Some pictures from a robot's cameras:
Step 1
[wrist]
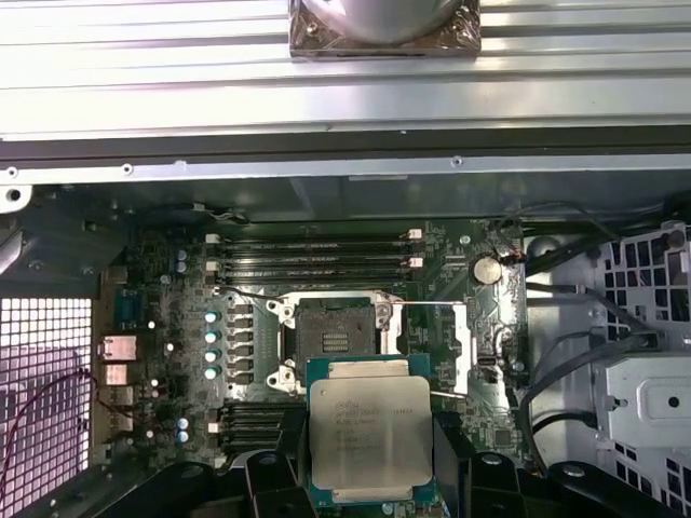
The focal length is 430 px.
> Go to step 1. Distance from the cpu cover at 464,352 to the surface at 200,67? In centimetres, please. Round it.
31 centimeters
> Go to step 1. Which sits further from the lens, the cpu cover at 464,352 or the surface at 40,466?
the cpu cover at 464,352
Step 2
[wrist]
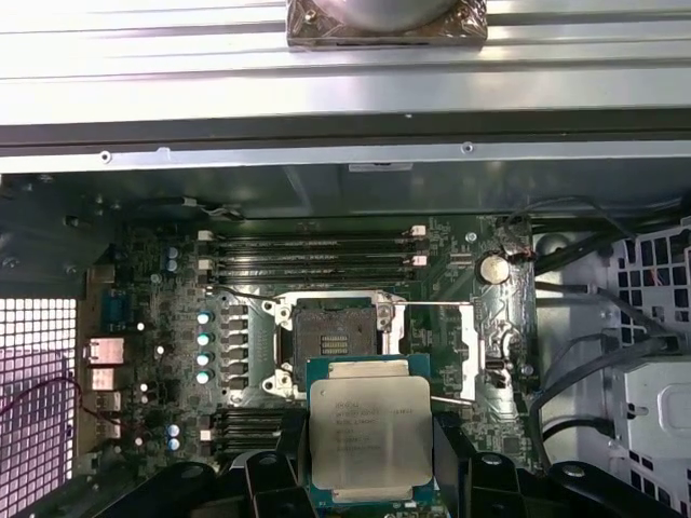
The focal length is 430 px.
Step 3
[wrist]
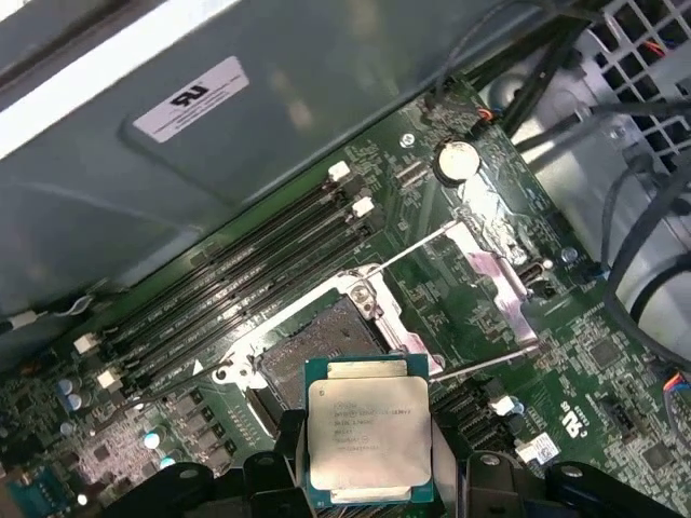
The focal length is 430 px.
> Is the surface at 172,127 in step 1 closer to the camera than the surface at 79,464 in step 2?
nope
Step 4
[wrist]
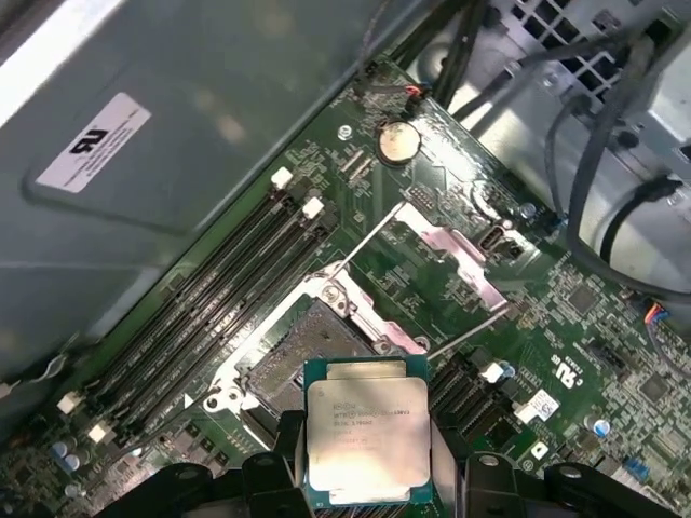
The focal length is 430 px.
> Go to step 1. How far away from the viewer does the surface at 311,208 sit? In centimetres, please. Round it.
29 centimeters
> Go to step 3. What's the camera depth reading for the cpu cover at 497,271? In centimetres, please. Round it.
22 centimeters
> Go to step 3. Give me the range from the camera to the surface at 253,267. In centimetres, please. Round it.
22 centimeters
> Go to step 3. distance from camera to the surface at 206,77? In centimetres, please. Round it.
10 centimeters
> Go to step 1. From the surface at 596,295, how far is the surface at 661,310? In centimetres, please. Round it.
6 centimeters
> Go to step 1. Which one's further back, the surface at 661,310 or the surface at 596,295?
the surface at 596,295
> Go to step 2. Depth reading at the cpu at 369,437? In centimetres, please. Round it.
15 centimeters
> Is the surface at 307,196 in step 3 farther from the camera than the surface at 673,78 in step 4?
yep
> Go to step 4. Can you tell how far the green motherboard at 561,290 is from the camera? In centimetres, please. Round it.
22 centimeters
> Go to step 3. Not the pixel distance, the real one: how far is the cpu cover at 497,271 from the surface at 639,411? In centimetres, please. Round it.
10 centimeters
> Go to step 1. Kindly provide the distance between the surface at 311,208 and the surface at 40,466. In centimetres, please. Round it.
22 centimeters
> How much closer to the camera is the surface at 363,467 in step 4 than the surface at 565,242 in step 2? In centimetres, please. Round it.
17 centimeters
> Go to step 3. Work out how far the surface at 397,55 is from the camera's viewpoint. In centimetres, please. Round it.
17 centimeters
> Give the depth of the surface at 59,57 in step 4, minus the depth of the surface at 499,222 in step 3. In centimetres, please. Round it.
-15 centimeters
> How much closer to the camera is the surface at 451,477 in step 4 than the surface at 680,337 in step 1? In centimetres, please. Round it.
13 centimeters
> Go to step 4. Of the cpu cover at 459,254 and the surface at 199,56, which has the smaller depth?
the surface at 199,56
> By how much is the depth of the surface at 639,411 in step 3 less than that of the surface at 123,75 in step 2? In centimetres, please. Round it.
12 centimeters
